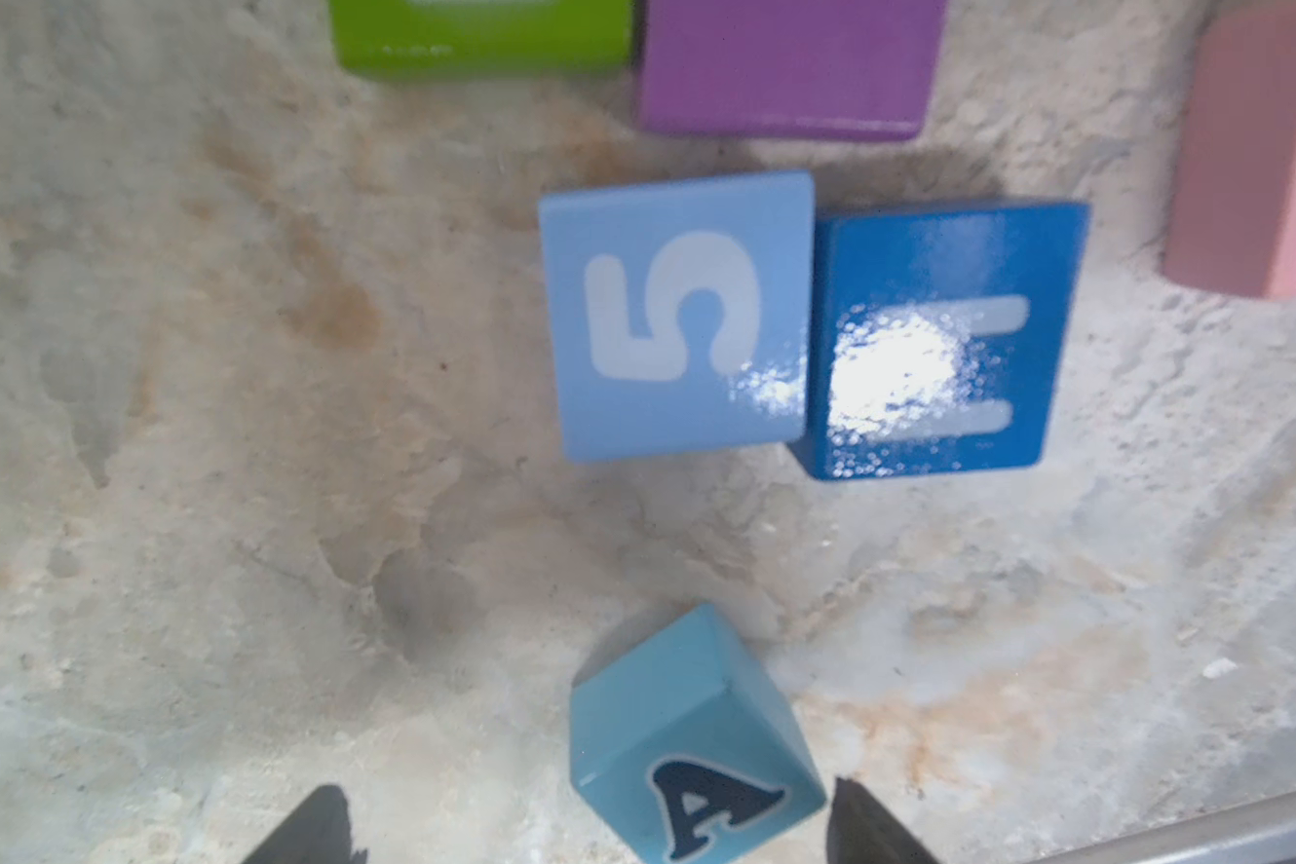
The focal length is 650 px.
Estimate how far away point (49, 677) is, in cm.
10.7
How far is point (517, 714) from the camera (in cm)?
11.0
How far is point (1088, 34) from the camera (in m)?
0.077
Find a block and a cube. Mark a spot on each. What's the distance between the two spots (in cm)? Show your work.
Block: at (689, 754), depth: about 9.1 cm
Cube: at (942, 283), depth: about 7.1 cm
Offset in the image plane: about 6.2 cm
Depth offset = 9.1 - 7.1 = 2.0 cm
Total distance = sqrt(offset in the image plane^2 + depth offset^2) = sqrt(6.2^2 + 2.0^2) = 6.5 cm
